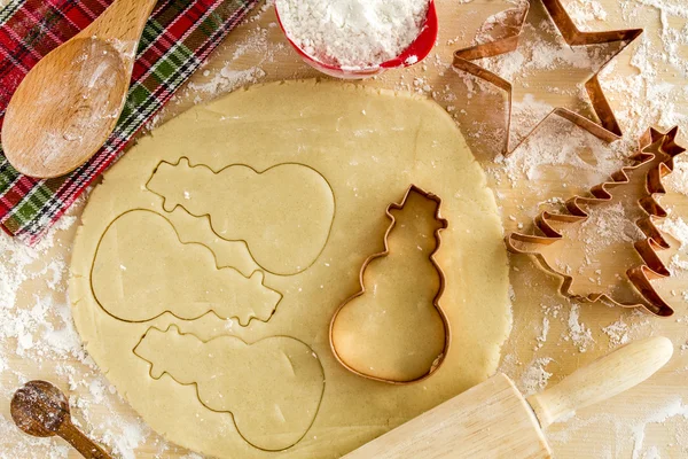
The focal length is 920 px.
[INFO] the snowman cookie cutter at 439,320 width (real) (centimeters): 6.1
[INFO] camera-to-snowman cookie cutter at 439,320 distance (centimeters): 55.0
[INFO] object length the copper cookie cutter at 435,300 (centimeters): 11.4
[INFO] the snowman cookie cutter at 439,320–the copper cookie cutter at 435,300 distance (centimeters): 1.4
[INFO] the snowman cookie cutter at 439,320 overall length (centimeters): 11.6
